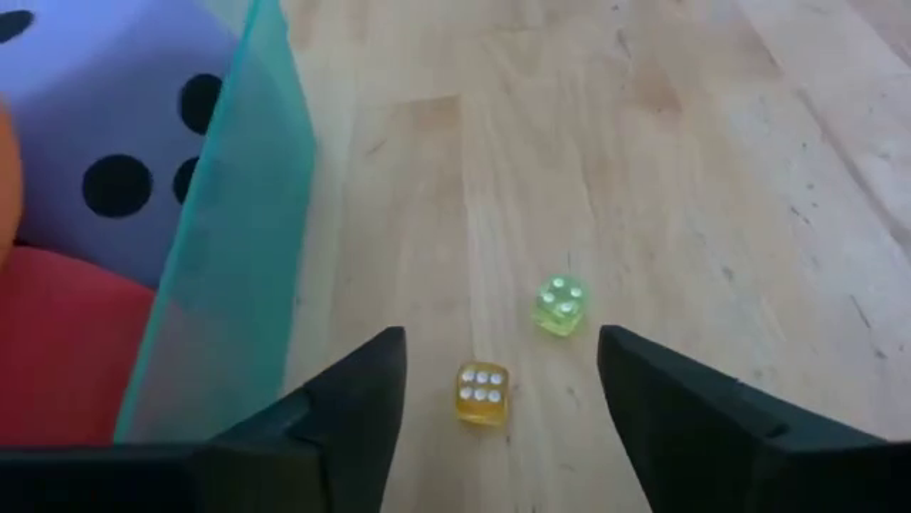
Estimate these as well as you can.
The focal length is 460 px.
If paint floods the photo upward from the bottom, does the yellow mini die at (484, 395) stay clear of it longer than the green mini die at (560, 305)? no
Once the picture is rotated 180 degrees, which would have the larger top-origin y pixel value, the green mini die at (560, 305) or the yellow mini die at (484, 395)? the green mini die
